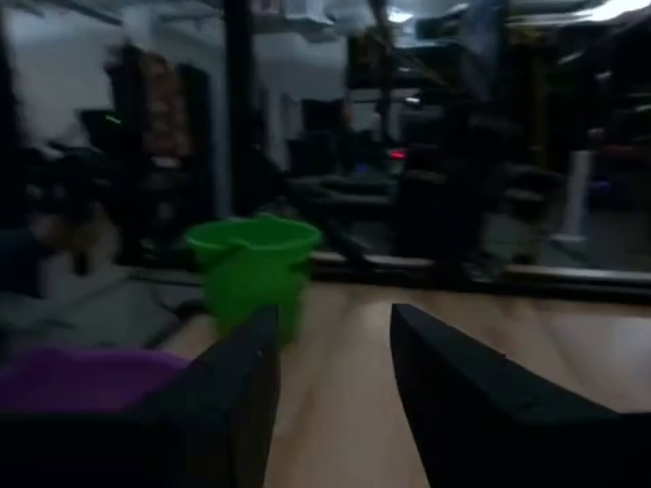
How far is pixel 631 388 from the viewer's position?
0.468 meters

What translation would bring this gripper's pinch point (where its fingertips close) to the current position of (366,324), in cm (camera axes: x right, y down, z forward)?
(5.2, 9.1, 49.9)

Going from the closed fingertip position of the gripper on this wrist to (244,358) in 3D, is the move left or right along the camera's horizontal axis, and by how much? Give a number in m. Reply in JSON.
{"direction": "left", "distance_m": 0.017}

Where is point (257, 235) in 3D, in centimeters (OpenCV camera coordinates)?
(-9.7, -1.2, 61.4)

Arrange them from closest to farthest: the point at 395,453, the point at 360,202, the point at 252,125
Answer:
1. the point at 395,453
2. the point at 252,125
3. the point at 360,202

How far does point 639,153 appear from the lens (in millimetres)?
4665

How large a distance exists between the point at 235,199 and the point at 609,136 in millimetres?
5125

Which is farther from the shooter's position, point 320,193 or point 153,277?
point 320,193

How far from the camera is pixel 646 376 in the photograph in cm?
49.2

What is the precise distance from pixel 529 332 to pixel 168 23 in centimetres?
430.8

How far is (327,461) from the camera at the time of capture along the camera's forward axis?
0.352 m

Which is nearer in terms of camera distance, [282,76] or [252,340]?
[252,340]

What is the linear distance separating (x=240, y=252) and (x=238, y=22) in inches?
16.94

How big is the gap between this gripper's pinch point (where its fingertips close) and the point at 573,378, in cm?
47.0

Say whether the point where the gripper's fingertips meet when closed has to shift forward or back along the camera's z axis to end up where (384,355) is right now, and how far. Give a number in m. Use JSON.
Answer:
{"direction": "forward", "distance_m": 0.414}

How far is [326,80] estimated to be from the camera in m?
4.556

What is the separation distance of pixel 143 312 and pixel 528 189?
1.840 feet

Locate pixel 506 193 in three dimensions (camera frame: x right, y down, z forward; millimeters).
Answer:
(229, -65, 576)

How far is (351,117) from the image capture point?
14.184 ft

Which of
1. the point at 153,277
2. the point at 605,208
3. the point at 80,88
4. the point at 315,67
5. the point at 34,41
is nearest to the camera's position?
the point at 153,277

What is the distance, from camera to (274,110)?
4.646 m

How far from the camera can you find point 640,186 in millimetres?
4708

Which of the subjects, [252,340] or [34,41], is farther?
[34,41]

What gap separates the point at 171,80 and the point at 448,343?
3787 mm

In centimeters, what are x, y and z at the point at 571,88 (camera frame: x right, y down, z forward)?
(253.5, -160.6, 470.9)

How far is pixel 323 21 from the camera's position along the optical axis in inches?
175.15

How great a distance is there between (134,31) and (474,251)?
13.329ft
